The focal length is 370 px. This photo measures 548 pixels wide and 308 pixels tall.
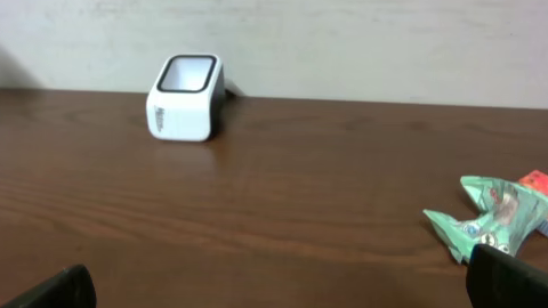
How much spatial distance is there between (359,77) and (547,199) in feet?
1.045

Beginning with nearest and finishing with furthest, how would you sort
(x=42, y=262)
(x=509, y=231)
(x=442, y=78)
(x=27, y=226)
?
1. (x=509, y=231)
2. (x=42, y=262)
3. (x=27, y=226)
4. (x=442, y=78)

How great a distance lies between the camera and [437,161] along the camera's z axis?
0.450 meters

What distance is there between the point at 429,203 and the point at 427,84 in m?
0.255

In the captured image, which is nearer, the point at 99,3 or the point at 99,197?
the point at 99,197

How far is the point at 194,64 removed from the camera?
1.734 feet

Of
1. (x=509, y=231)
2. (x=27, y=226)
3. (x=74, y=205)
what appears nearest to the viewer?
(x=509, y=231)

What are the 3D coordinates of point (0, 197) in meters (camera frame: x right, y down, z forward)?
(-0.303, 0.049, 0.403)

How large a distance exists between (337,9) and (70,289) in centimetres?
52.5

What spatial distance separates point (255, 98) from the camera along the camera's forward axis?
62.7cm

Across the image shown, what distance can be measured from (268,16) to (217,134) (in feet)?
0.638

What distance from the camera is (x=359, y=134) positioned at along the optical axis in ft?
1.675

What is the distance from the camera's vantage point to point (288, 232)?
1.146 ft

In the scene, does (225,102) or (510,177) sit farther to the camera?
(225,102)

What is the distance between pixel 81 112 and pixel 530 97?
0.698m

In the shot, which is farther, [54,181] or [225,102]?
[225,102]

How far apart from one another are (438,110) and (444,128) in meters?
0.063

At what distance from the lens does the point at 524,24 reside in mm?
502

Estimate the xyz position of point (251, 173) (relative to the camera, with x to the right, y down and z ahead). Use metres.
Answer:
(-0.026, 0.023, 0.434)

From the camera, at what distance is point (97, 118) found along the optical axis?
57.8cm

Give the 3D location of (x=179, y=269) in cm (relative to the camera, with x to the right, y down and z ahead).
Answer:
(-8.0, 9.8, 31.3)

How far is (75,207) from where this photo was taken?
0.387 metres

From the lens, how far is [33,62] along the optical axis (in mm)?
667
